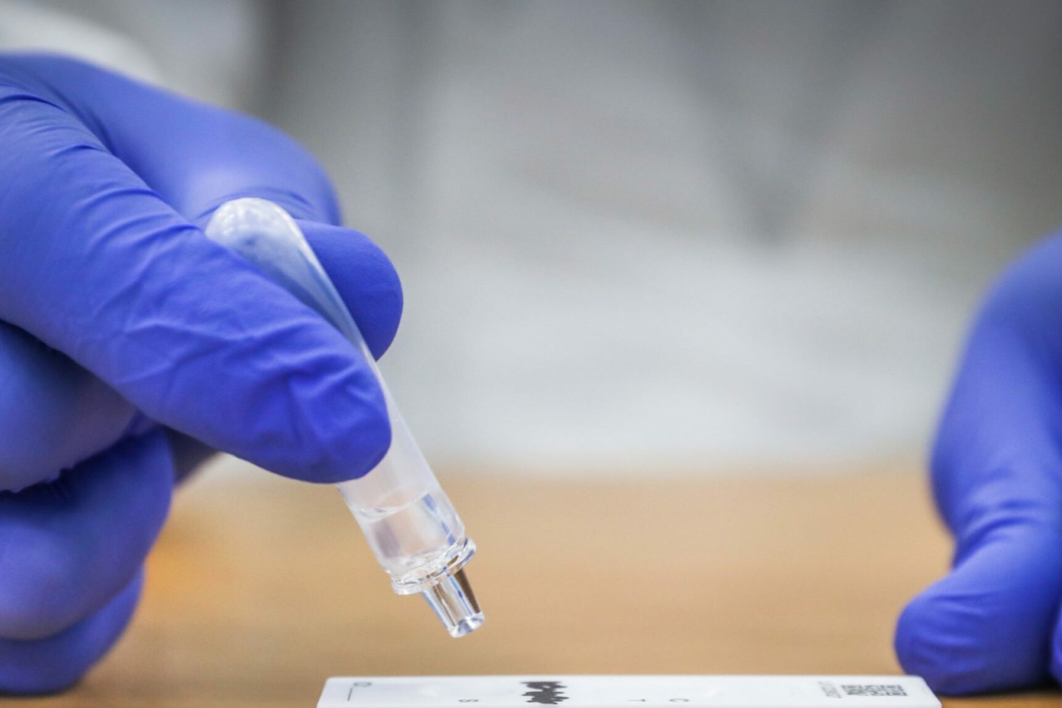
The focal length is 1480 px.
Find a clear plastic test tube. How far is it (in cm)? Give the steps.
Position in the image: (405, 471)
Edge pixels: (249, 198), (468, 633)
Size in pixels = √((468 - 249)² + (633 - 198)²) = 487 px
Actual size ≈ 5.4 cm
Depth = focal length · actual size / size in pixels = 1480 · 5.4 / 487 = 16.4 cm
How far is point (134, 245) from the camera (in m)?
0.16
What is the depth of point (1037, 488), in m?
0.20
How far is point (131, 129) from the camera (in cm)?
19.5
